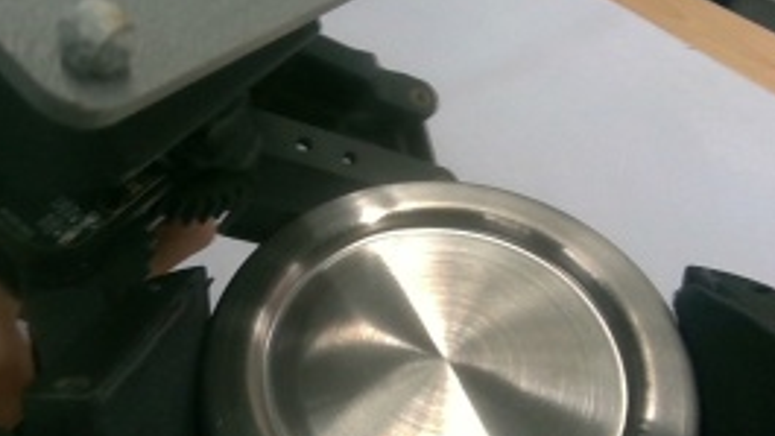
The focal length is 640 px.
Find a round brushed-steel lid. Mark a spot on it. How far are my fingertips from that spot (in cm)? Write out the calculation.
Where the fingertips would meet: pixel (435, 305), depth ≈ 11.2 cm
Round brushed-steel lid: pixel (451, 396), depth ≈ 8.2 cm
Forward = object depth - fingertip depth = 8.2 - 11.2 = -3.0 cm
Right of the fingertips ≈ 0.0 cm
Down from the fingertips ≈ 1.0 cm
Total distance = √(forward² + right² + down²) = √((-3.0)² + 0.0² + 1.0²) = 3.2 cm
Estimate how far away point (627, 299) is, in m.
0.09
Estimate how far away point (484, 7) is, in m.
0.47
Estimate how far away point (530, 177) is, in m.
0.35
